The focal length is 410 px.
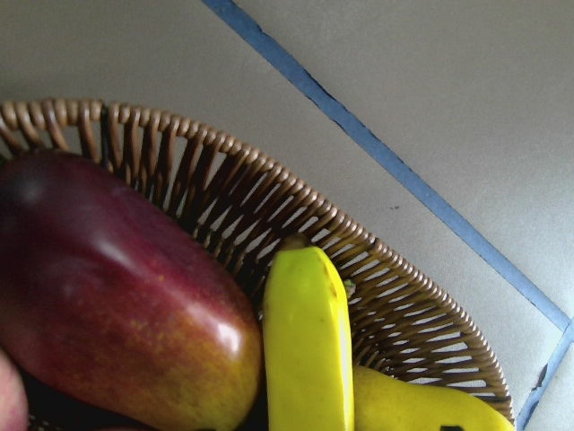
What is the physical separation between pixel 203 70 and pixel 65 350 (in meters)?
0.124

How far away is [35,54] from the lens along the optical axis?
6.33 inches

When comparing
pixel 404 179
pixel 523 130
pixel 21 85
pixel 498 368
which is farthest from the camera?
pixel 523 130

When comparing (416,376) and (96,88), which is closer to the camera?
(96,88)

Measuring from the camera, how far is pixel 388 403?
0.162 m

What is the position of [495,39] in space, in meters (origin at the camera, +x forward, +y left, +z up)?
(0.236, -0.118, 0.099)

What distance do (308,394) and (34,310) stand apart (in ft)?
0.274

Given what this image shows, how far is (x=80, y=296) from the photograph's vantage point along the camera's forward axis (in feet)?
0.377

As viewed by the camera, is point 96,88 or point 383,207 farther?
point 383,207

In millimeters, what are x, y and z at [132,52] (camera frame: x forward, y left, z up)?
(173, 65, 67)

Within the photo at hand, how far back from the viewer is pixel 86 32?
0.546 ft

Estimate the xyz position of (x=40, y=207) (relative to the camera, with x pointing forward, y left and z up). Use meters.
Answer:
(0.115, 0.069, 0.002)

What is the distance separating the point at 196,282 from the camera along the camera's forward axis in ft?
0.426

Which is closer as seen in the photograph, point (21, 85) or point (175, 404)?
point (175, 404)

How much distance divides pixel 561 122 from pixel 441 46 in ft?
0.324

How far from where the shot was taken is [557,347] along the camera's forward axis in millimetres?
264

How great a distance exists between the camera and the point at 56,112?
12.5 cm

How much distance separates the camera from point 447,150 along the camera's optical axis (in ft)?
0.749

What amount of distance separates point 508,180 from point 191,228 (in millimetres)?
186

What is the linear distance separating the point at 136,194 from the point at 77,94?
0.064m

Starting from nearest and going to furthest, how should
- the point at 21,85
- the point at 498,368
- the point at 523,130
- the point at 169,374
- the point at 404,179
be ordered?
1. the point at 169,374
2. the point at 21,85
3. the point at 498,368
4. the point at 404,179
5. the point at 523,130

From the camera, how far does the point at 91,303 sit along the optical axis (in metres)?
0.116

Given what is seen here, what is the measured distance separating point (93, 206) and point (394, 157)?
0.494 feet
